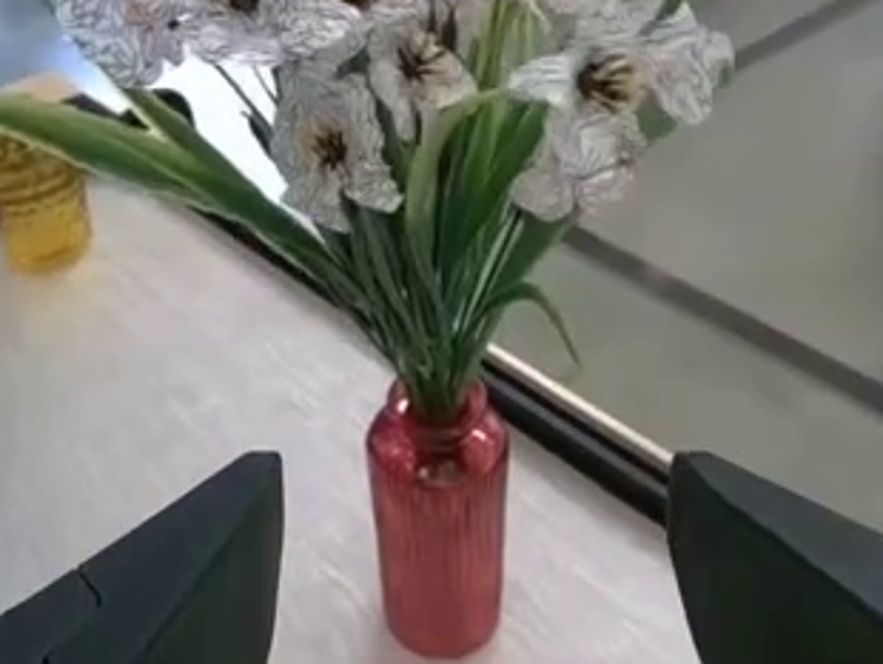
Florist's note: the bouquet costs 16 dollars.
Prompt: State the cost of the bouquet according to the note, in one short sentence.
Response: The bouquet costs 16 dollars.

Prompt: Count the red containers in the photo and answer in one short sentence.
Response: There is one red container.

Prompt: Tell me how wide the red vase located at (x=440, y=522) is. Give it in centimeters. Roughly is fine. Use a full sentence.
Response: The real-world width of the red vase located at (x=440, y=522) is close to 5 centimetres.

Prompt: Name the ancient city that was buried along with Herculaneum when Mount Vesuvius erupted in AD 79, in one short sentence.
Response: The city was Pompeii.

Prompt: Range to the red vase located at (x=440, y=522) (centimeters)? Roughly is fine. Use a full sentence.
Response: From the lens, the red vase located at (x=440, y=522) is about 34 centimetres away.

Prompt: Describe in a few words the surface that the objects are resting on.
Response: A pale, light-coloured tabletop

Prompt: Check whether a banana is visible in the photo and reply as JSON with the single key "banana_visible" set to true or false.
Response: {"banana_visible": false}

